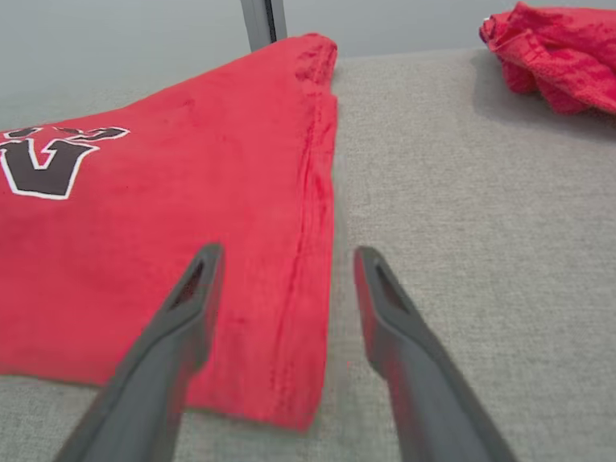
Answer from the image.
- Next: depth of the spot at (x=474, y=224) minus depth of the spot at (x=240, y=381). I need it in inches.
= 2.0
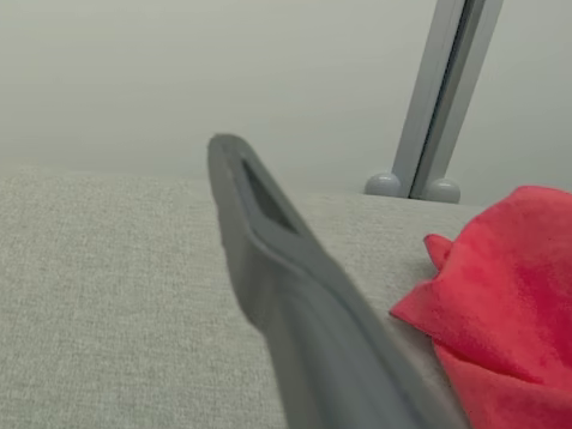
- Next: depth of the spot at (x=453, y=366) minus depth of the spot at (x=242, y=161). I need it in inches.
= 7.7
